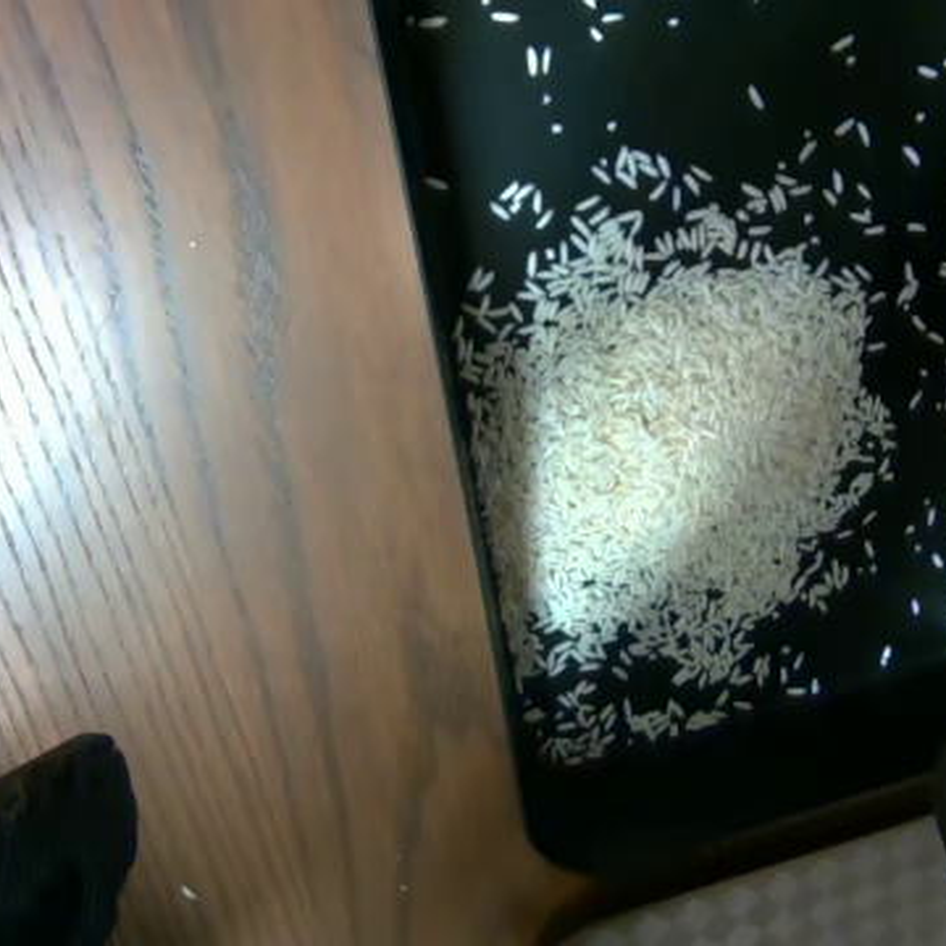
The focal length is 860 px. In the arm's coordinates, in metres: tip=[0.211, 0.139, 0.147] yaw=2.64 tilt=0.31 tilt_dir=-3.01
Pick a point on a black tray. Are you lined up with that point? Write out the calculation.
Black tray: at (624, 810)
Spot straight below the gripper: (390, 444)
Error right in the picture ~ 0.070 m
Error up in the picture ~ -0.124 m
Picture right, in the arm's axes = (cos(yaw), sin(yaw)) = (cos(2.64), sin(2.64)) = (-0.877, 0.481)
Picture up, in the arm's axes = (-sin(yaw), cos(yaw)) = (-0.481, -0.877)
Move = error right * picture right + error up * picture up = 0.070 * (-0.877, 0.481) + (-0.124) * (-0.481, -0.877) = (-0.002, 0.142) m
Target = tip + move = (0.211, 0.139) + (-0.002, 0.142) = (0.209, 0.281) m
Distance to move = sqrt((-0.002)**2 + 0.142**2) = 0.142 m
Lined up (within 0.02 m)? 0.142 >= 0.02, so no
